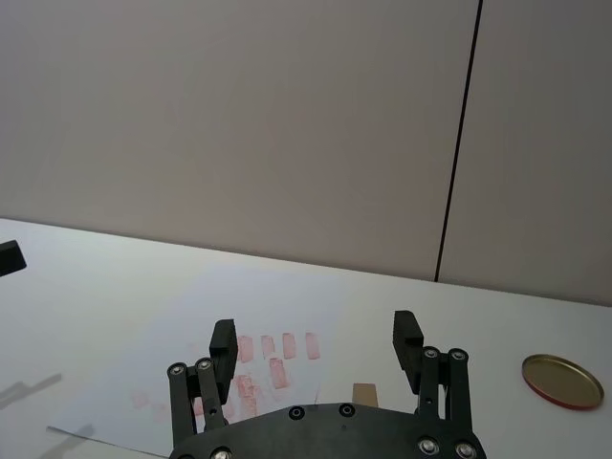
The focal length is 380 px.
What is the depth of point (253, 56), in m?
0.477
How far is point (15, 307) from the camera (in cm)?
46.4
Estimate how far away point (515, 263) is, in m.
0.494
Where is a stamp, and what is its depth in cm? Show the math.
Pixel: (365, 394)
Edges: (353, 393), (376, 395)
Apparent size = sqrt((376 - 353)**2 + (395 - 393)**2) = 23 px
Physical size ~ 1.8 cm
Depth = focal length * physical size / apparent size = 380 * 1.8 / 23 = 29.7 cm
